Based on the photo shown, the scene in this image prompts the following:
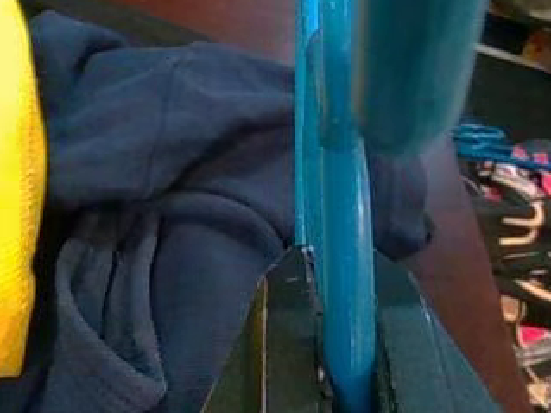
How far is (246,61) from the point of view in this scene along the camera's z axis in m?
0.304

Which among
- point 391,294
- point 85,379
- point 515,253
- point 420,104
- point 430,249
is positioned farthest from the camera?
point 515,253

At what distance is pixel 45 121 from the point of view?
246 mm

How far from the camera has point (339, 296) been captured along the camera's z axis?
7.7cm

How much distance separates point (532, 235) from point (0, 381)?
44.7cm

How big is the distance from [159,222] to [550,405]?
39.8cm

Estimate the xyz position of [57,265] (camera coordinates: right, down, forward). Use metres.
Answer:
(-0.066, 0.018, 0.212)

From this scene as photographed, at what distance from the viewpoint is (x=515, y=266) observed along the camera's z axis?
540 millimetres

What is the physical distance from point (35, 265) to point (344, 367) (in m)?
0.169

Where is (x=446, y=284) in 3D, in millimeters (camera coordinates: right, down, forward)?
(74, 34, 310)

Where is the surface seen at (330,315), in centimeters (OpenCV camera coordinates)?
(0.6, 1.2, 7.8)

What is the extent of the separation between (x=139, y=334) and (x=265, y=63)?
0.149m

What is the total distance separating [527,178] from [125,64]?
40.7 centimetres

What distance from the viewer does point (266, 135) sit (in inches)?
10.90

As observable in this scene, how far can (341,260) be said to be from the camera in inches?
3.03

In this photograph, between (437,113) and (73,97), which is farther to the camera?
(73,97)

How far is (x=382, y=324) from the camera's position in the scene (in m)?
0.082

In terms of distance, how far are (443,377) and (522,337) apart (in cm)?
48.8

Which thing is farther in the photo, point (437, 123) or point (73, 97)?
point (73, 97)

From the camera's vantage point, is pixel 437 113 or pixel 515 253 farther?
pixel 515 253

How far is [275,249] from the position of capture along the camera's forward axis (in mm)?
251

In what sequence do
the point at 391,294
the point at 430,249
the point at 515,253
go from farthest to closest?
the point at 515,253
the point at 430,249
the point at 391,294

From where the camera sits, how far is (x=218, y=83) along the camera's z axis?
0.280m
